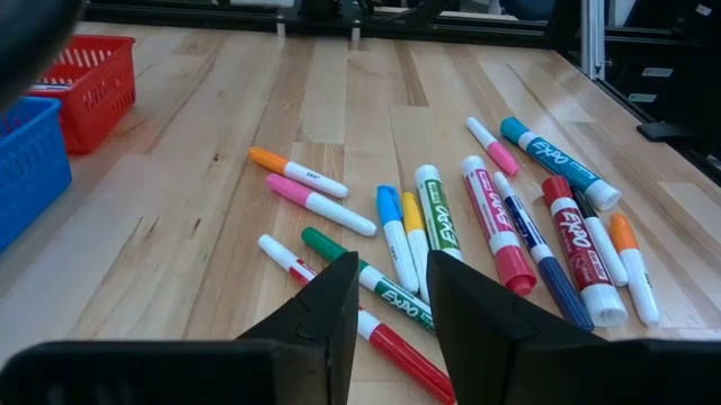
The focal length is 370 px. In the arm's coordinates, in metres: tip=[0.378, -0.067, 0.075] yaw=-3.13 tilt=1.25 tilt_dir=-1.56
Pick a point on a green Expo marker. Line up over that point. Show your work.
Green Expo marker: at (321, 243)
Spot straight below the gripper: (381, 397)
Offset right in the picture ≈ -0.033 m
Offset up in the picture ≈ 0.082 m
Picture right, in the arm's axes = (cos(yaw), sin(yaw)) = (cos(-3.13), sin(-3.13)) = (-1.000, -0.012)
Picture up, in the arm's axes = (-sin(yaw), cos(yaw)) = (0.012, -1.000)
Move = offset right · picture right + offset up · picture up = -0.033 · (-1.000, -0.012) + 0.082 · (0.012, -1.000) = (0.034, -0.082) m
Target = tip + move = (0.378, -0.067) + (0.034, -0.082) = (0.412, -0.149) m
Length of the move = √(0.034² + (-0.082)²) = 0.089 m
Lined up before the move (within 0.02 m)? 0.089 ≥ 0.02, so no
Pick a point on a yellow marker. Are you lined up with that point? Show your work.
Yellow marker: at (411, 209)
Spot straight below the gripper: (381, 397)
Offset right in the picture ≈ 0.023 m
Offset up in the picture ≈ 0.115 m
Picture right, in the arm's axes = (cos(yaw), sin(yaw)) = (cos(-3.13), sin(-3.13)) = (-1.000, -0.012)
Picture up, in the arm's axes = (-sin(yaw), cos(yaw)) = (0.012, -1.000)
Move = offset right · picture right + offset up · picture up = 0.023 · (-1.000, -0.012) + 0.115 · (0.012, -1.000) = (-0.022, -0.115) m
Target = tip + move = (0.378, -0.067) + (-0.022, -0.115) = (0.356, -0.182) m
Length of the move = √((-0.022)² + (-0.115)²) = 0.117 m
Lined up (within 0.02 m)? 0.117 ≥ 0.02, so no
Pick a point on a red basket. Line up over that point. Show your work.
Red basket: at (98, 116)
Spot straight below the gripper: (381, 397)
Offset right in the picture ≈ -0.217 m
Offset up in the picture ≈ 0.191 m
Picture right, in the arm's axes = (cos(yaw), sin(yaw)) = (cos(-3.13), sin(-3.13)) = (-1.000, -0.012)
Picture up, in the arm's axes = (-sin(yaw), cos(yaw)) = (0.012, -1.000)
Move = offset right · picture right + offset up · picture up = -0.217 · (-1.000, -0.012) + 0.191 · (0.012, -1.000) = (0.219, -0.188) m
Target = tip + move = (0.378, -0.067) + (0.219, -0.188) = (0.597, -0.255) m
Length of the move = √(0.219² + (-0.188)²) = 0.289 m
Lined up before the move (within 0.02 m)? 0.289 ≥ 0.02, so no
